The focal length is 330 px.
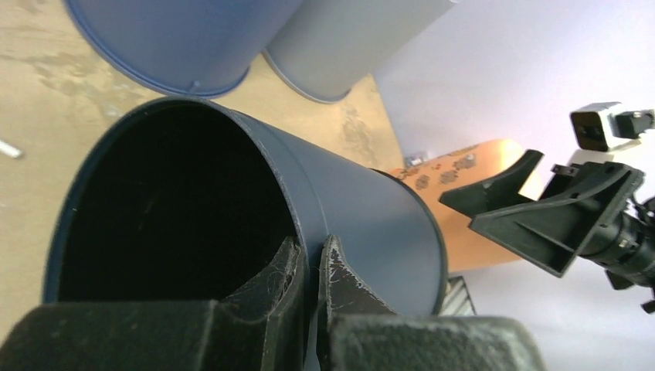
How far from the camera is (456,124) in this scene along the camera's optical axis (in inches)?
29.13

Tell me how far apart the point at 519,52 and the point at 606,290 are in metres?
0.48

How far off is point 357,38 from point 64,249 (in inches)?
17.65

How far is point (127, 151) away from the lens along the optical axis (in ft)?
0.66

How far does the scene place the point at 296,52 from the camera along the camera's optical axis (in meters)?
0.54

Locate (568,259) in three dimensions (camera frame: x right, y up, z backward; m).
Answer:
(0.190, -0.057, -0.265)

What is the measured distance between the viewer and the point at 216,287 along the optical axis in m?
0.25

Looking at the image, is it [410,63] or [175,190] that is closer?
[175,190]

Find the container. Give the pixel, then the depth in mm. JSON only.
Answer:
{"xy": [363, 209], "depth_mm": 191}

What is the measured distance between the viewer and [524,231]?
0.27 m

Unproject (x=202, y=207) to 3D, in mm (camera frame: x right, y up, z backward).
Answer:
(-98, -14, -251)

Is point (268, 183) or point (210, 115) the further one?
point (268, 183)

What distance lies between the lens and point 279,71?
1.867ft

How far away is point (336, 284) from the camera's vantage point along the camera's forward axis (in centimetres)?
8.9

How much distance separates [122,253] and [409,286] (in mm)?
191

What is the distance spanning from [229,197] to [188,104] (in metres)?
0.09

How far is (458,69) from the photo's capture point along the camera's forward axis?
0.71 m

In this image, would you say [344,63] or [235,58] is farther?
[344,63]
